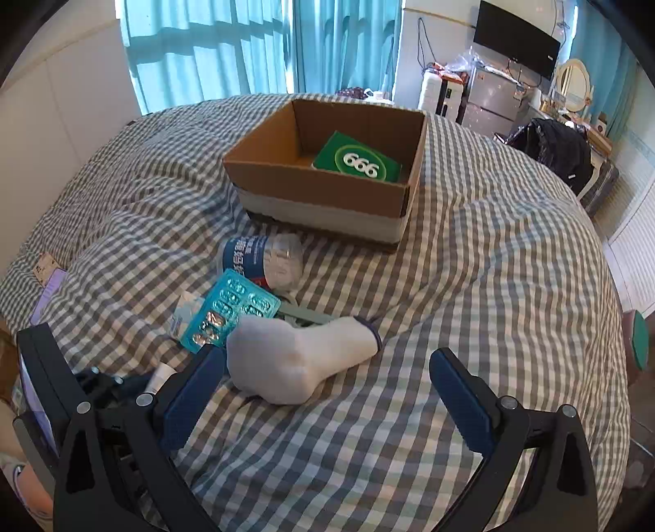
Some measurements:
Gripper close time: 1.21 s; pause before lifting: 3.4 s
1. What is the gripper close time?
1.21 s
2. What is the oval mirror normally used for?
It is used for looking at your own reflection.
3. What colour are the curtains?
Light blue
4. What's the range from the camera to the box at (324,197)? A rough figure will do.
Approx. 0.26m
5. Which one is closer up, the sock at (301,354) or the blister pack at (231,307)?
The sock
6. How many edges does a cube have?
Twelve
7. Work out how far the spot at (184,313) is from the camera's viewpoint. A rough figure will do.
Approx. 0.23m
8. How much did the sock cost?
Can't tell from the photo
